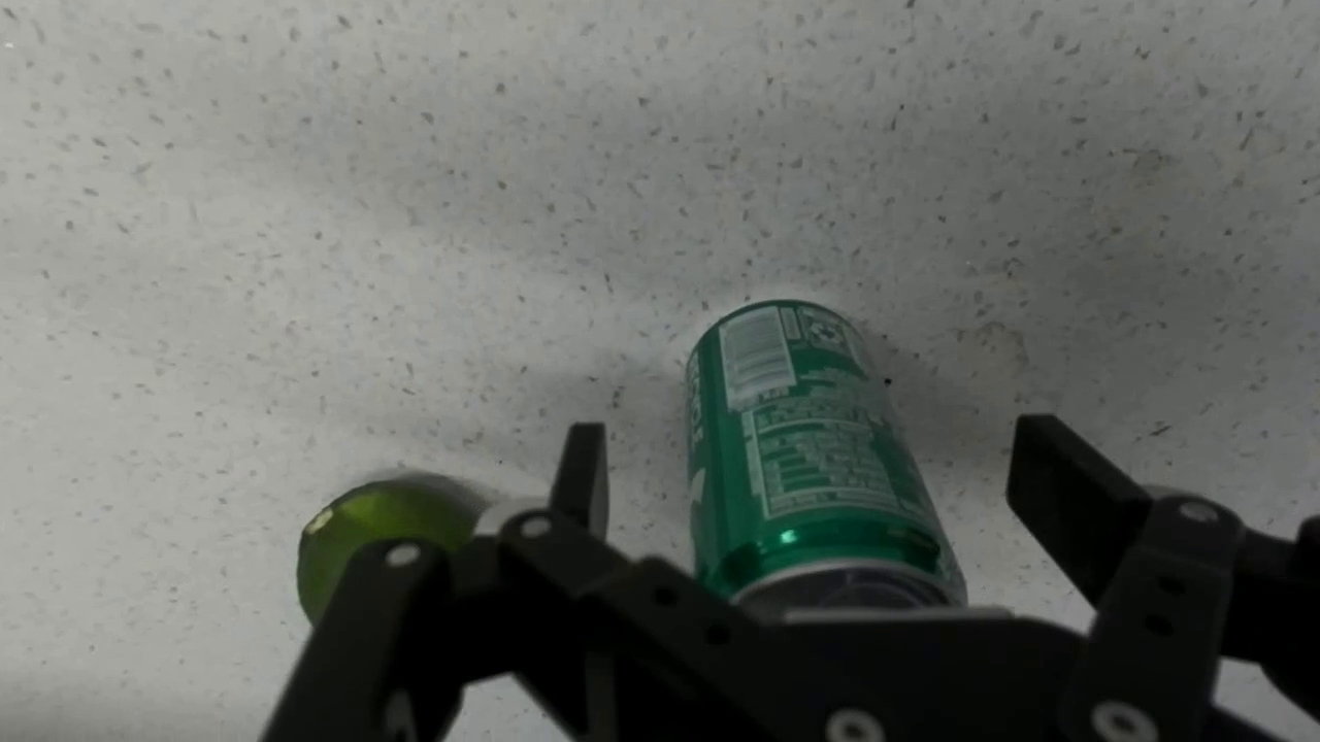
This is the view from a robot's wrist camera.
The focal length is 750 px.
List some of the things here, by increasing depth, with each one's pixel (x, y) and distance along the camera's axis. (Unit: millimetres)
1. green soda can: [806, 488]; 155 mm
2. green lime: [442, 511]; 244 mm

